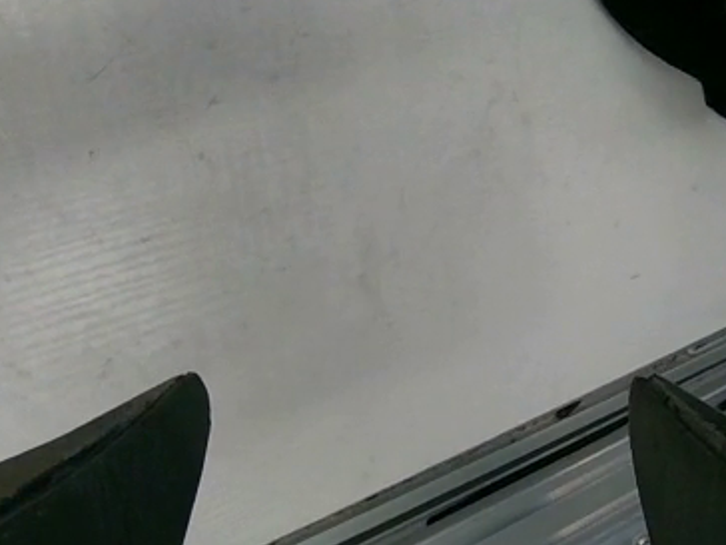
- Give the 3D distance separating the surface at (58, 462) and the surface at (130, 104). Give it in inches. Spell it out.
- Eight inches.
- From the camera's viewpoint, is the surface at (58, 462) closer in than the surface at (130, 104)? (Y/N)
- Y.
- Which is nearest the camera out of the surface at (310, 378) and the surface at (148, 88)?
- The surface at (148, 88).
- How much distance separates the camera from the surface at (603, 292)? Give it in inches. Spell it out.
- Sixteen inches.
